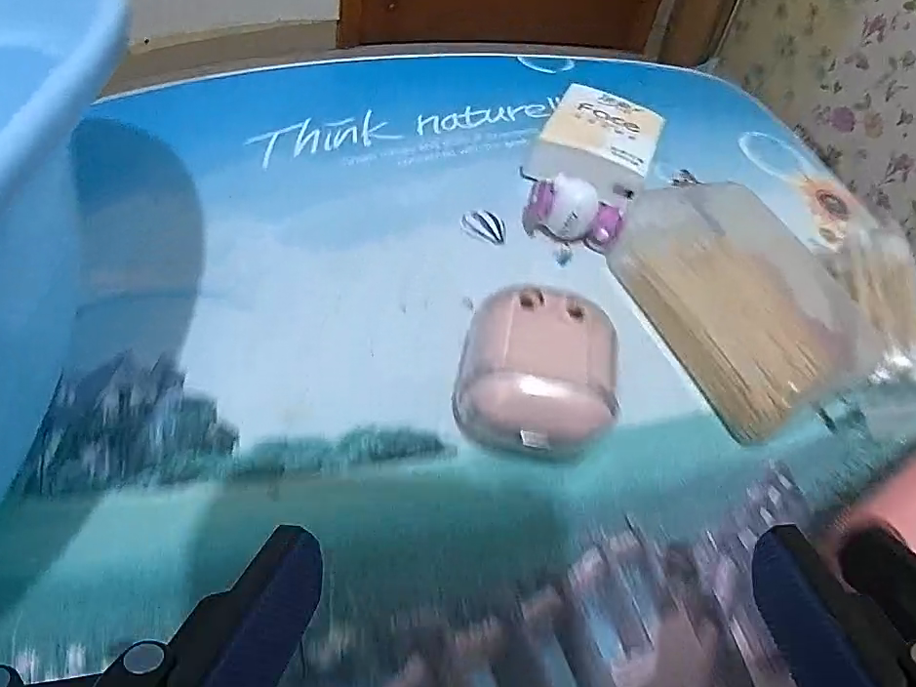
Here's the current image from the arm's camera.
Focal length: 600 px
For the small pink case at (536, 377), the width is 3.9 centimeters.
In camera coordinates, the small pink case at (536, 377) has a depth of 14.4 centimeters.
